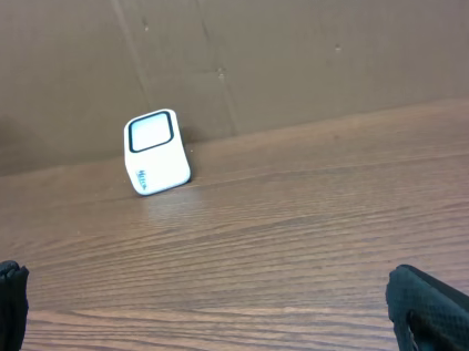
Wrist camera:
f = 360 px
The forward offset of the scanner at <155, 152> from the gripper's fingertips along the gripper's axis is 41.0 centimetres.
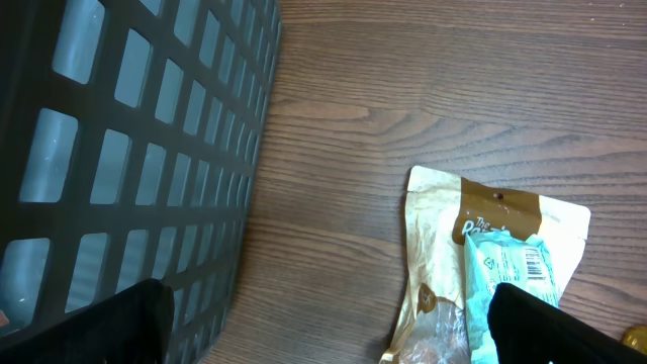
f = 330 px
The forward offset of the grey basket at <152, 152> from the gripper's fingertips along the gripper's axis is 5.8 centimetres.
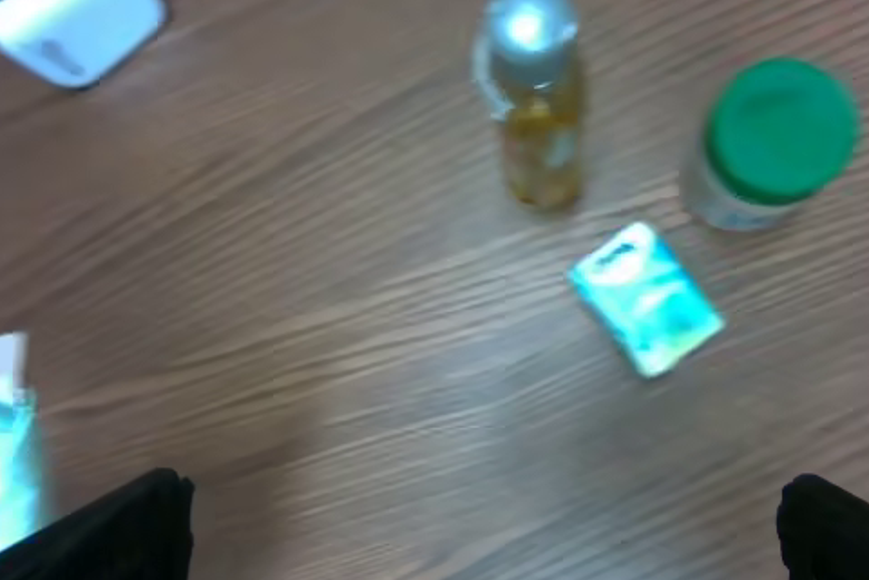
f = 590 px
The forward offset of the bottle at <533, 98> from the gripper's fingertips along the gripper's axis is 16.4 centimetres.
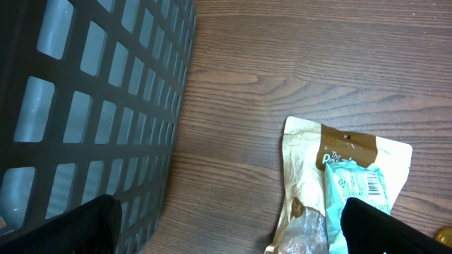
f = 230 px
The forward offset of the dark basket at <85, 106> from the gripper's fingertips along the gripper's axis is 3.7 centimetres.
